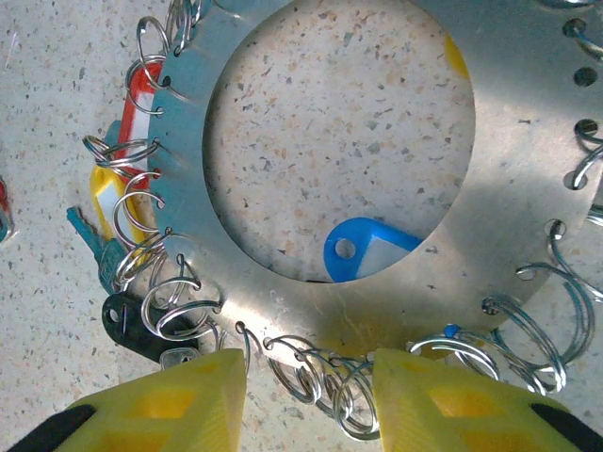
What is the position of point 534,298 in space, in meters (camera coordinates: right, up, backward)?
(0.059, -0.018, -0.093)

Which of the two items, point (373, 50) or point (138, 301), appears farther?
point (138, 301)

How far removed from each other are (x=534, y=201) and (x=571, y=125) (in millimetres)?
18

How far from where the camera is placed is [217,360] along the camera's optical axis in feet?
0.272

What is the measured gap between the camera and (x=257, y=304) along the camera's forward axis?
0.408 feet

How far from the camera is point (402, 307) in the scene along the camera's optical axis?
0.101 meters

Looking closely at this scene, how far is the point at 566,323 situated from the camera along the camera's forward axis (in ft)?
0.298

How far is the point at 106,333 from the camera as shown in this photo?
6.25 inches

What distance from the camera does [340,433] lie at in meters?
0.115

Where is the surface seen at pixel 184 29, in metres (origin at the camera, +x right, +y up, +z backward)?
(-0.044, 0.074, -0.135)

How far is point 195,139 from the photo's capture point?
132mm

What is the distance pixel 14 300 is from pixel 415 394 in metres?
0.207

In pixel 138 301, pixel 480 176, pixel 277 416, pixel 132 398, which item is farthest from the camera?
pixel 138 301

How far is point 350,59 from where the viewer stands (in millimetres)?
113

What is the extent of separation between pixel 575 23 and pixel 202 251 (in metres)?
0.124

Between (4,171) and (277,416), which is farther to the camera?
(4,171)

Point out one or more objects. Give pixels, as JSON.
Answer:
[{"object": "keyring", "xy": [527, 189]}]

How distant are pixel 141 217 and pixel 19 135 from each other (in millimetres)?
96
